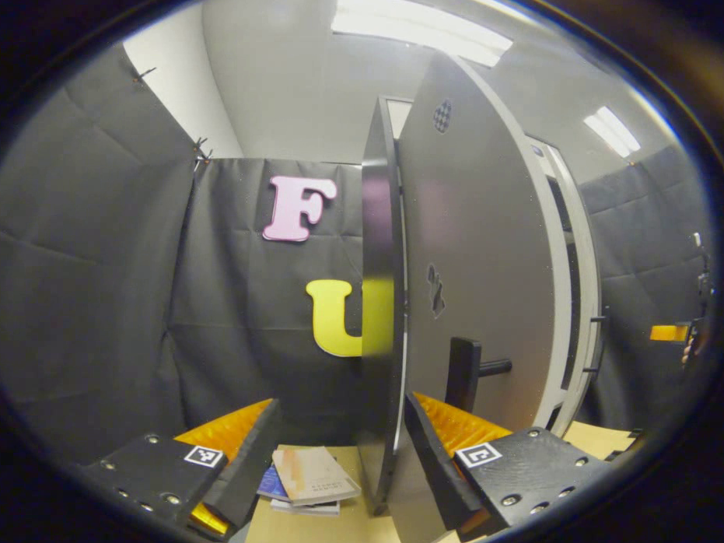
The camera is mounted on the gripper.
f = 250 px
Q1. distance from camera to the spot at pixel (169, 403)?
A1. 48.1cm

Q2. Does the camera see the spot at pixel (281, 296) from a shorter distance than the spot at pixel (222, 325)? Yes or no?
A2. No

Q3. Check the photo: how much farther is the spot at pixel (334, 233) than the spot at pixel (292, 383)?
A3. 22.0cm

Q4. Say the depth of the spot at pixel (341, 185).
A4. 102.4cm

